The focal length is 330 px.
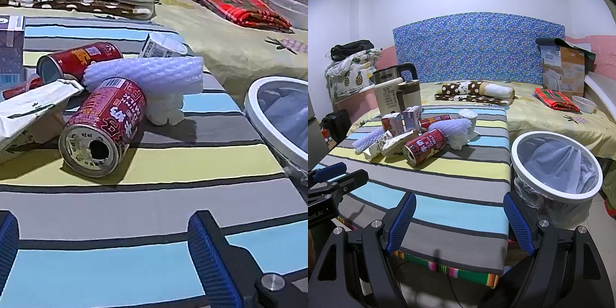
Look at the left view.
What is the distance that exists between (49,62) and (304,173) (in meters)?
0.286

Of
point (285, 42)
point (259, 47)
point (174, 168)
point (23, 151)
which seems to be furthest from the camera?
point (285, 42)

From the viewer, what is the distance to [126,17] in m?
0.833

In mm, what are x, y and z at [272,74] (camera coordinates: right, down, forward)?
(310, -197, 805)

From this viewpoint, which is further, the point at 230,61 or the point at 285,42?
the point at 285,42

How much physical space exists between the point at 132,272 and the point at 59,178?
0.096 meters

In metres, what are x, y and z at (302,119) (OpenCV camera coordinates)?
(0.246, -0.051, 0.508)

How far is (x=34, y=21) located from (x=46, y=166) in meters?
0.360

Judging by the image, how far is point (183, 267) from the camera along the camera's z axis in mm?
211

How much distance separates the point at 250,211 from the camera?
0.263 metres

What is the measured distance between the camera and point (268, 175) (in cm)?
30.4

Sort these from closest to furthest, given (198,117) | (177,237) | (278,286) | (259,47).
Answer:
1. (278,286)
2. (177,237)
3. (198,117)
4. (259,47)

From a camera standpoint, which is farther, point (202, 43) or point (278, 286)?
point (202, 43)

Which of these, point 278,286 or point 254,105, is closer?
point 278,286

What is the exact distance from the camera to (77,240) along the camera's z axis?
0.211 m

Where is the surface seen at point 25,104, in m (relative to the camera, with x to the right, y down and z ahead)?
(-0.099, -0.038, 0.242)

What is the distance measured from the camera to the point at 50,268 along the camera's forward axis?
18.9 cm

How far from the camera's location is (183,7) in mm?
989

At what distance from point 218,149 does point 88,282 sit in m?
0.186

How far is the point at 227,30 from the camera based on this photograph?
0.878 metres

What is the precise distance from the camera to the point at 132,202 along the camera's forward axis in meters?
0.246

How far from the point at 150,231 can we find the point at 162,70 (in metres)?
0.140

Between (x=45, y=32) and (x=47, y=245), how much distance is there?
14.99 inches
